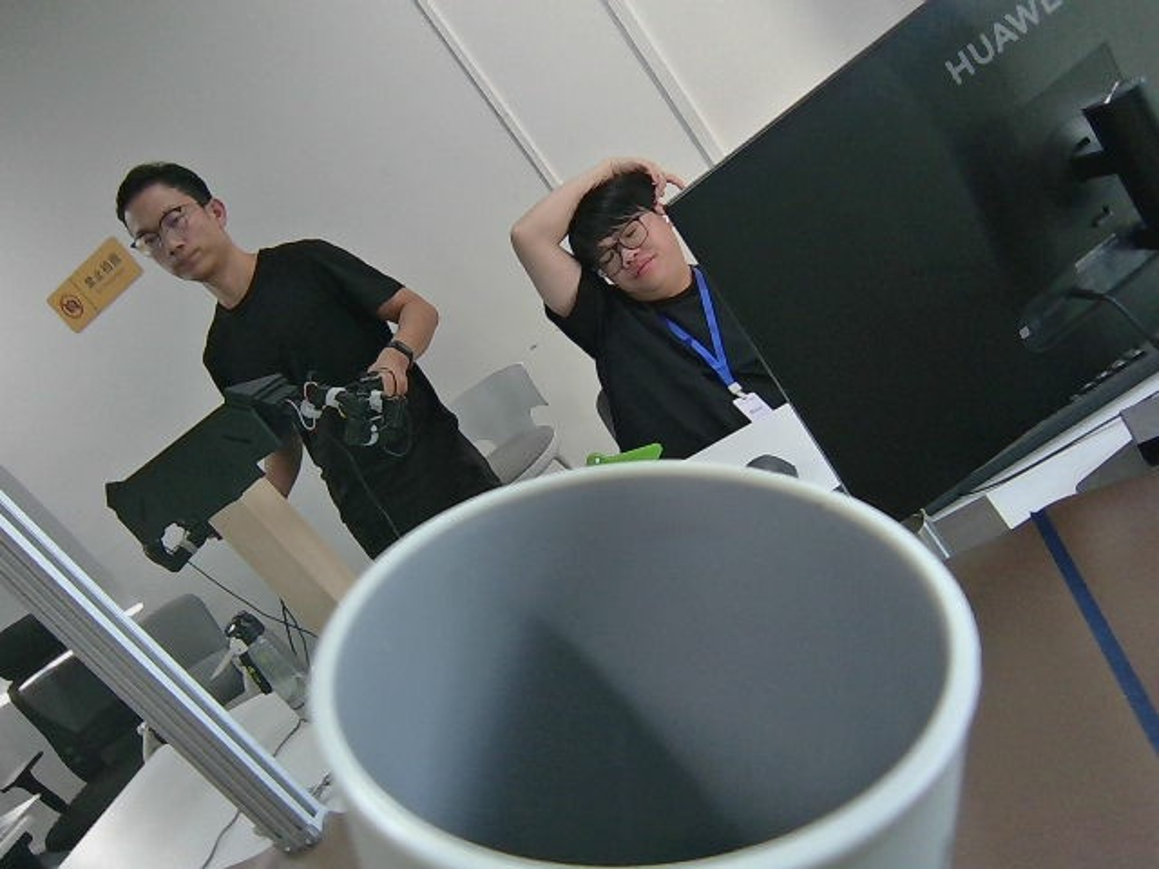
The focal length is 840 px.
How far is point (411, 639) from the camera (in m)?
0.129
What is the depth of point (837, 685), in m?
0.137
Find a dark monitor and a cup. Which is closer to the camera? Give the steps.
Dark monitor: at (924, 245), depth ~ 60.7 cm
Cup: at (690, 665), depth ~ 15.6 cm
Depths: 15.6 < 60.7
Closer to the camera: cup
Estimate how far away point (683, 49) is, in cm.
232.8
